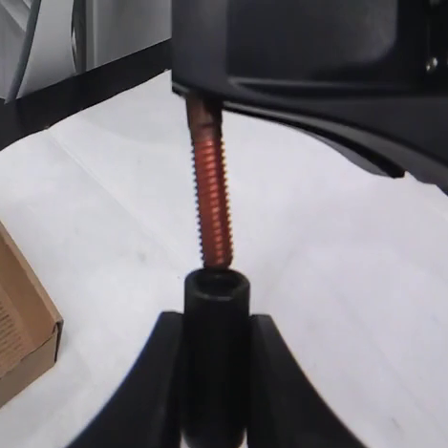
1. The copper bolt at (210,191), length end to end (centimeters)? Tell me briefly.
Looks like 3.8 centimeters.
2. How far is the black sleeve at (214,363) from the copper bolt at (210,191) (centimeters)? Tell me briefly.
They're about 3.8 centimeters apart.
